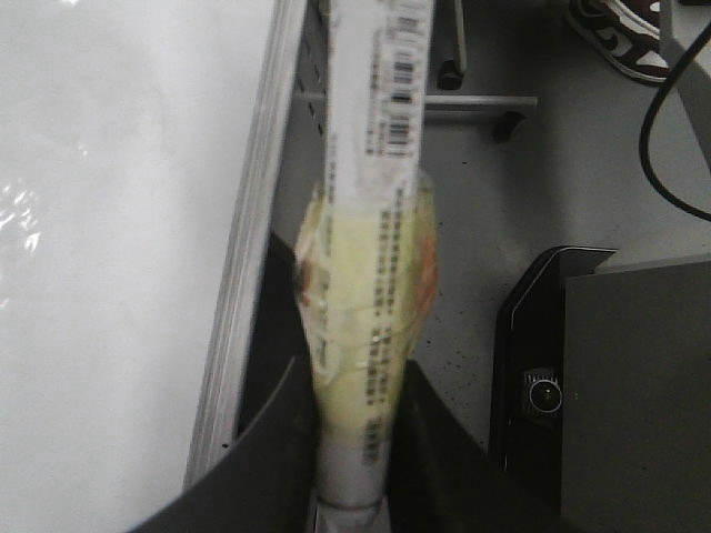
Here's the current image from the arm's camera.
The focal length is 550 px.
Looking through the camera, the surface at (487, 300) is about 106.6 centimetres away.
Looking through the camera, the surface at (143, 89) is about 24.8 centimetres away.
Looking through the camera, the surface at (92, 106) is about 23.3 centimetres away.
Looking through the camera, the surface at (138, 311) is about 23.5 centimetres away.
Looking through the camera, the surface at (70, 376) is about 21.5 centimetres away.
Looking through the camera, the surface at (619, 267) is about 80.1 centimetres away.
